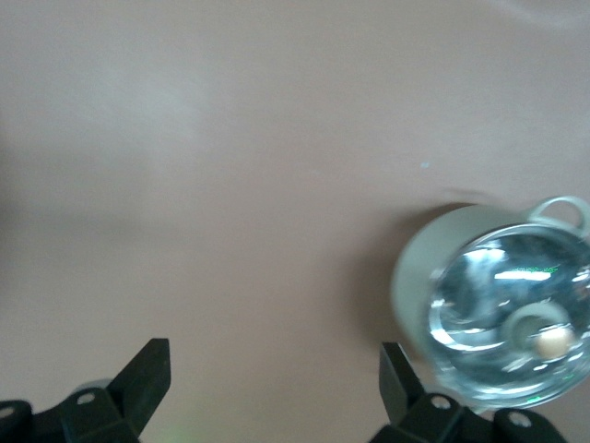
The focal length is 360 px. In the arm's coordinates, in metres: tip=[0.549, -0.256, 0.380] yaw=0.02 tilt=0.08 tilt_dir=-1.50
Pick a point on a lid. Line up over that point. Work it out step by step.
Lid: pixel (509, 316)
Spot straight below the gripper: (290, 223)
Gap right in the image ≈ 0.286 m
Gap up in the image ≈ -0.111 m
Image right, in the arm's axes = (cos(yaw), sin(yaw)) = (cos(0.02), sin(0.02)) = (1.000, 0.020)
Image up, in the arm's axes = (-sin(yaw), cos(yaw)) = (-0.020, 1.000)
Move = gap right * image right + gap up * image up = 0.286 * (1.000, 0.020) + (-0.111) * (-0.020, 1.000) = (0.288, -0.105) m
Target = tip + move = (0.549, -0.256) + (0.288, -0.105) = (0.837, -0.361) m
Distance to move = sqrt(0.288^2 + (-0.105)^2) = 0.307 m
Lined up already (within 0.02 m)? 0.307 >= 0.02, so no
